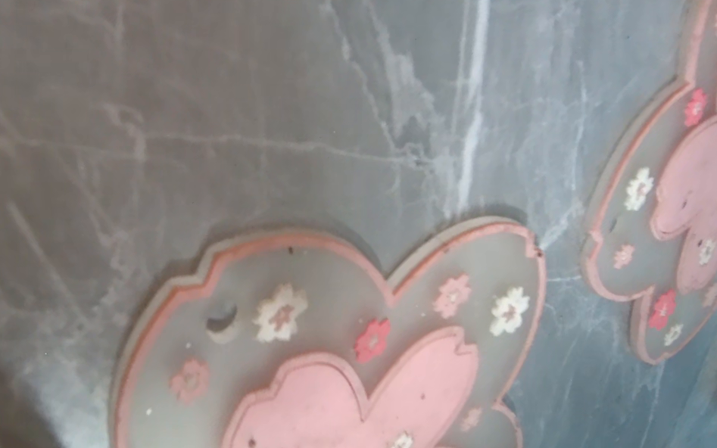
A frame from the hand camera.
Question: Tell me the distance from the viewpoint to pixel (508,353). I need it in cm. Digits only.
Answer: 16.3

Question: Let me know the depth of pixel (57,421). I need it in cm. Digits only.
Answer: 7.7

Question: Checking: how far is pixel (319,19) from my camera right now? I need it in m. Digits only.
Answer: 0.086

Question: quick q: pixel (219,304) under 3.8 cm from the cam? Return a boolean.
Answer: false

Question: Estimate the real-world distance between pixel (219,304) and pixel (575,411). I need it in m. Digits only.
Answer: 0.164

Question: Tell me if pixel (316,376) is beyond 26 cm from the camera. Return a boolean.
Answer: false

